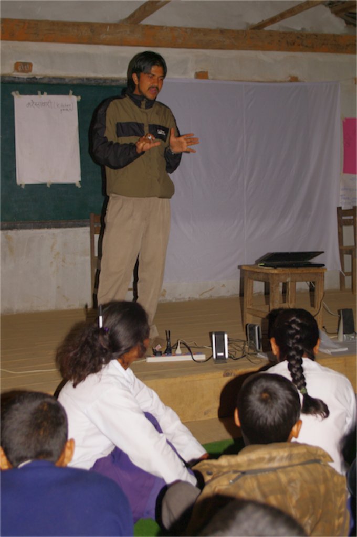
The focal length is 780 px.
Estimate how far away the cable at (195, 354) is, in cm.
422.7
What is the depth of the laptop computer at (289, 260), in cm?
489.8
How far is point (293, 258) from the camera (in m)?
4.848
